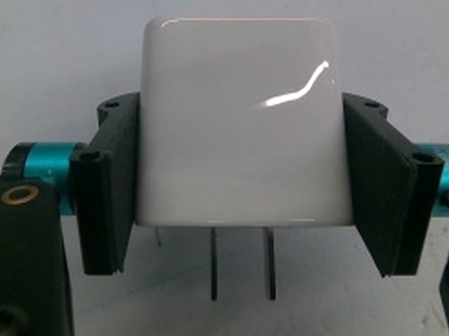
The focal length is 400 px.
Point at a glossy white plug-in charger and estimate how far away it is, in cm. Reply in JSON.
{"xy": [243, 161], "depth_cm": 7.6}
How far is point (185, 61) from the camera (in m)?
0.082
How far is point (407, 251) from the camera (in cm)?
6.9
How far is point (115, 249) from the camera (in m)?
0.070
